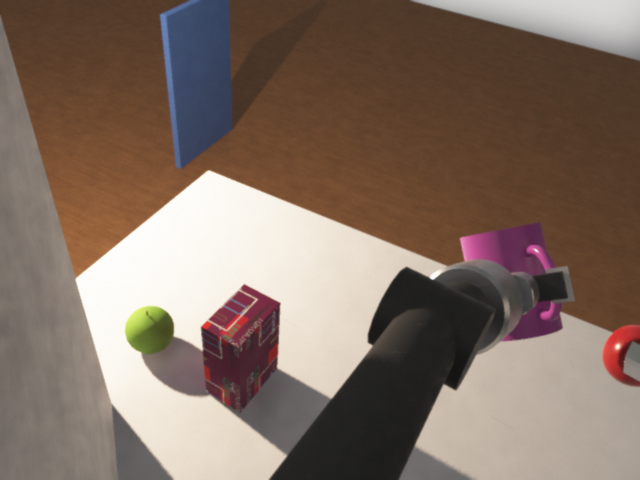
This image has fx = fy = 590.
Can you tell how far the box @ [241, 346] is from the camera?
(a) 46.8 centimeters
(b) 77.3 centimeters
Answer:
(b) 77.3 centimeters
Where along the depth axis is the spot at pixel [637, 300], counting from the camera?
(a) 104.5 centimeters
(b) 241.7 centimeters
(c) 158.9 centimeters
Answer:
(b) 241.7 centimeters
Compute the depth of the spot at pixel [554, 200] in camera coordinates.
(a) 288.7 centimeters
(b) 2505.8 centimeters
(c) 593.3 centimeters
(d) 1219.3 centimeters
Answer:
(a) 288.7 centimeters
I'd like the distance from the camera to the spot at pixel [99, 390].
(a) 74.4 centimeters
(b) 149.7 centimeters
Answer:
(a) 74.4 centimeters
